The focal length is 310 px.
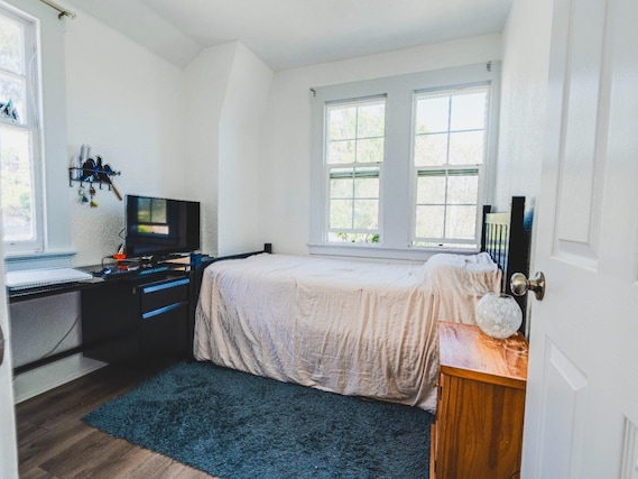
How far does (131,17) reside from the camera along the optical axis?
2.40m

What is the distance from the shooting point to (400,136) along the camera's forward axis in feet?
9.93

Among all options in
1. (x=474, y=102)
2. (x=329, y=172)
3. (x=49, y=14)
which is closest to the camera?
(x=49, y=14)

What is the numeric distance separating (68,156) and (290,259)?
76.1 inches

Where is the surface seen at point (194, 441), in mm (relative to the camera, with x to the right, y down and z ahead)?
(-660, 1070, 1626)

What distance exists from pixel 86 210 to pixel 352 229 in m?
2.34

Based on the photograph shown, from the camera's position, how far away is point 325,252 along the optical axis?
3378 millimetres

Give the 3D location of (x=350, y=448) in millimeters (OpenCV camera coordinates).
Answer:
(163, 1089, 1611)

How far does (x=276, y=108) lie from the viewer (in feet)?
11.6

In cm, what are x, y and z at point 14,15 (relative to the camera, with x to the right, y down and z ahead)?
(-188, -138, 188)

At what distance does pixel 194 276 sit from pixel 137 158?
1.17 m

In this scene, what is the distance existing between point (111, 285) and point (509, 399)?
7.51 feet

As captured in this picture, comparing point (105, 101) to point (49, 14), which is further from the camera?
point (105, 101)

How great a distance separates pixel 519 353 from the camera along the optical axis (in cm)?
128

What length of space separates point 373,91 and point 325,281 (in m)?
2.03

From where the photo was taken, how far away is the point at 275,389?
7.01ft

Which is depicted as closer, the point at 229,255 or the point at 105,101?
the point at 105,101

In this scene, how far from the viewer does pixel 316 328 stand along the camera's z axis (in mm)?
2164

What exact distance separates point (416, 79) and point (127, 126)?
103 inches

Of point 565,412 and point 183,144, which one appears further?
point 183,144

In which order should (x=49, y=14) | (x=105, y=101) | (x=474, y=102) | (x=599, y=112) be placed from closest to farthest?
(x=599, y=112), (x=49, y=14), (x=105, y=101), (x=474, y=102)

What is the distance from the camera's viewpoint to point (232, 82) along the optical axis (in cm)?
297

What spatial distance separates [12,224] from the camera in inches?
74.9
